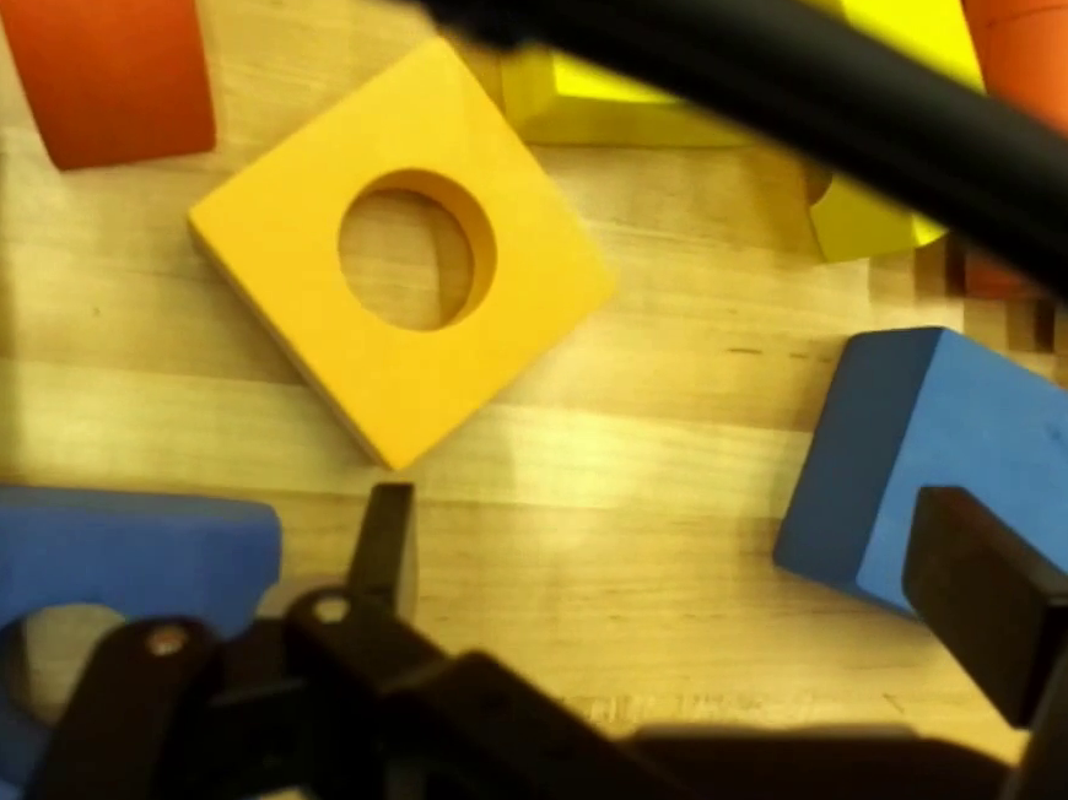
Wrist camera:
From the camera's viewpoint, should the yellow block @ [419, 138] be moved right or left to close the sideways gap to the plain blue block @ [943, 416]? Answer: Right.
If a crop box centered on the yellow block @ [419, 138] were slid until it was centered on the plain blue block @ [943, 416], would it slide right or left? Answer: Right.
